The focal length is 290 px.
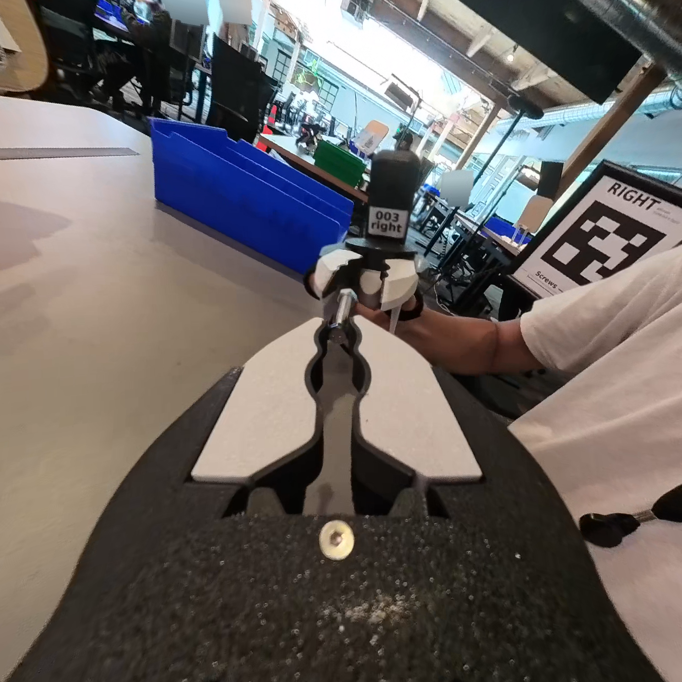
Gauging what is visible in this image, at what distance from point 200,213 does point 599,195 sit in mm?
815

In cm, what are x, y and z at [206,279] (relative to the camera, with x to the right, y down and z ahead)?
(-16.1, -7.4, 34.2)

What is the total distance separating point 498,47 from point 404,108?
12.971 ft

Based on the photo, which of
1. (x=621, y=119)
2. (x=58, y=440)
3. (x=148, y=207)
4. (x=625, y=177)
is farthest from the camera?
(x=621, y=119)

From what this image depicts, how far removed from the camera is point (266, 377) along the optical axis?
3.56 inches

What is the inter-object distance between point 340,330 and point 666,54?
4.594 m

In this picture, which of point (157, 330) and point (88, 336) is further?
point (157, 330)

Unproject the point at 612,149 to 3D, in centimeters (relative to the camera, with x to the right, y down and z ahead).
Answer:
(383.4, -269.7, 403.4)

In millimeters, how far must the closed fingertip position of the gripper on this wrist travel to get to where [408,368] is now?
57

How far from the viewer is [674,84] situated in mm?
3033

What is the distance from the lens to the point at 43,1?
1724mm

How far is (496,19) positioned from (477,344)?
442.9 cm

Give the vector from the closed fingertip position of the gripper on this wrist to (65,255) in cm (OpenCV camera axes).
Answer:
(-25.8, -7.1, 12.6)

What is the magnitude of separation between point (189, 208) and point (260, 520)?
49.3 centimetres

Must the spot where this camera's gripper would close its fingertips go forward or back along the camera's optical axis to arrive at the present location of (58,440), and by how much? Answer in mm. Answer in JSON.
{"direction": "forward", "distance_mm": 22}

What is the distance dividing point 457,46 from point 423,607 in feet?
23.634

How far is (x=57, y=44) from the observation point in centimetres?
187.9

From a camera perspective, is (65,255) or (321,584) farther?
(65,255)

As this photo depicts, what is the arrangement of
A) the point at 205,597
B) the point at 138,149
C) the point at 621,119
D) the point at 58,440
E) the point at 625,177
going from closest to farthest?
the point at 205,597, the point at 58,440, the point at 138,149, the point at 625,177, the point at 621,119

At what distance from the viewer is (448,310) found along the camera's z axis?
304.1cm

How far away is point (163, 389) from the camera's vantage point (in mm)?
216

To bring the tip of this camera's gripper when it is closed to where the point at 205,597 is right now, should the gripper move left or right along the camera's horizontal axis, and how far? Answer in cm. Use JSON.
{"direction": "left", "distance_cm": 1.9}

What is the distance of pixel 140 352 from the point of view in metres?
0.231

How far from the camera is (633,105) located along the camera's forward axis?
3.079 meters

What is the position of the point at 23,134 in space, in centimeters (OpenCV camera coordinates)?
(-44.3, -28.8, 40.0)

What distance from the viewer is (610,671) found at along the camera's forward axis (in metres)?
0.037

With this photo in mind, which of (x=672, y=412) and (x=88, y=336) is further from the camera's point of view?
(x=672, y=412)
